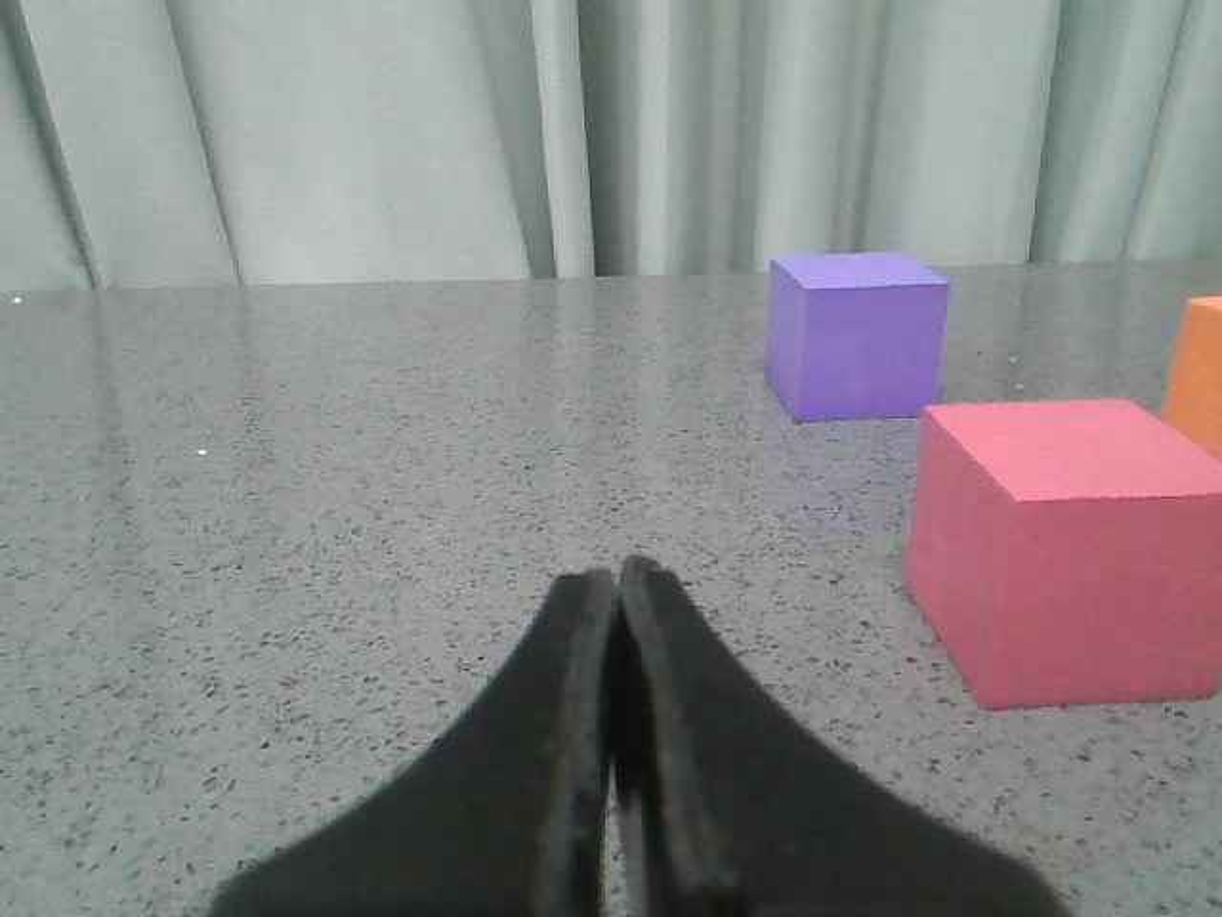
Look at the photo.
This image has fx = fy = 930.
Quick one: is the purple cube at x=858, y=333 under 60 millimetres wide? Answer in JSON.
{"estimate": false}

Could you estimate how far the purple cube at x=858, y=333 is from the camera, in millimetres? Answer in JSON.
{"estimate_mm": 389}

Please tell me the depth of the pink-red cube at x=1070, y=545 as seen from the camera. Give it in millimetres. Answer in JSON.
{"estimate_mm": 216}

